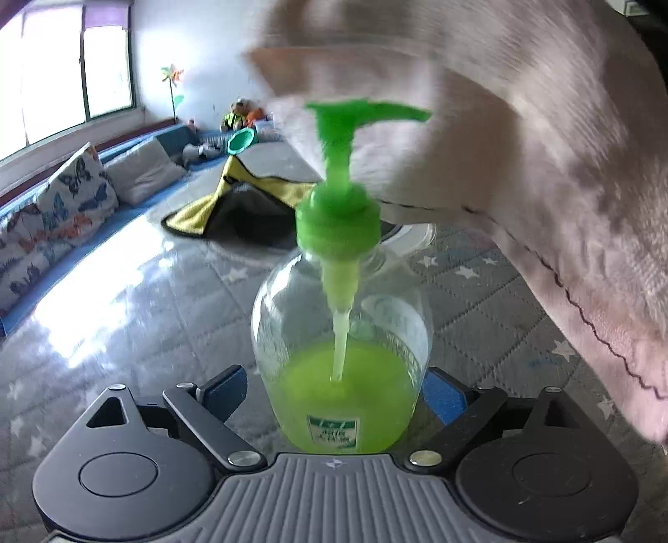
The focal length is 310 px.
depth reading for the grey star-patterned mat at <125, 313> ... 25.9 centimetres
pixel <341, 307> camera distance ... 9.9 centimetres
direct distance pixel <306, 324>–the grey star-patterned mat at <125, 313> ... 25.6 centimetres
